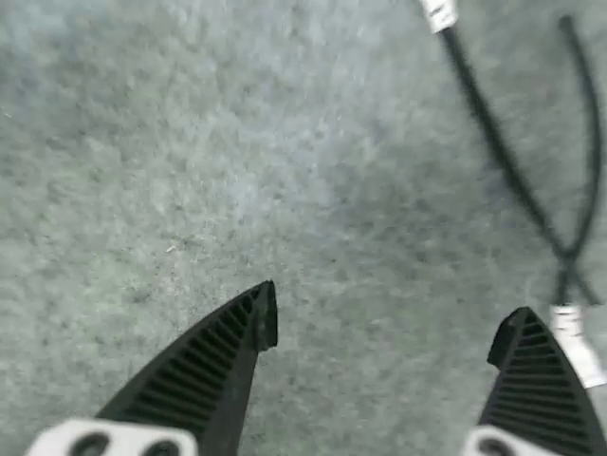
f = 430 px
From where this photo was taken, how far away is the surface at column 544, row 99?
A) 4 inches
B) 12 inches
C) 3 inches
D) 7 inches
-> D
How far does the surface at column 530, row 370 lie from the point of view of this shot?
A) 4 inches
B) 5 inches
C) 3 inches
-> A
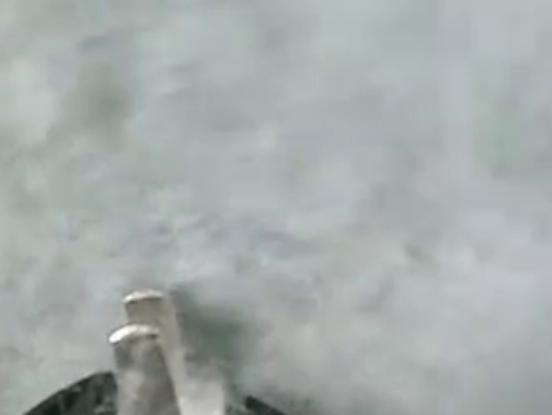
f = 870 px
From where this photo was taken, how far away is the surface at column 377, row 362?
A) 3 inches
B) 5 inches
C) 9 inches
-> B
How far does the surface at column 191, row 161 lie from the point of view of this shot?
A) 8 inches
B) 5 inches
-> B
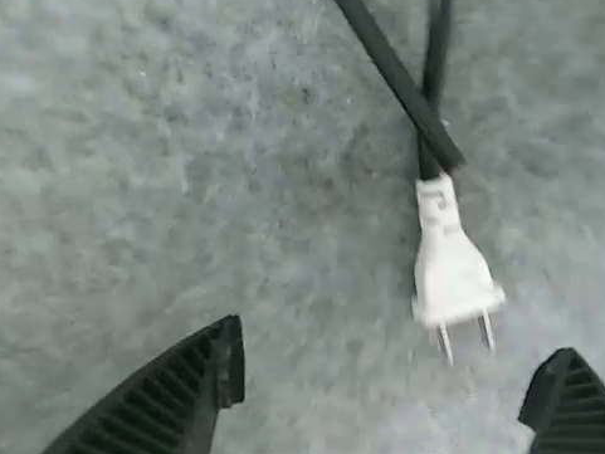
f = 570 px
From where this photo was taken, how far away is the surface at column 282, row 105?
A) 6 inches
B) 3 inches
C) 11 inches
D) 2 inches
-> A
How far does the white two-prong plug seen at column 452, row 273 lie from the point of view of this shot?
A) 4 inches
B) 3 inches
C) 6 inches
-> C
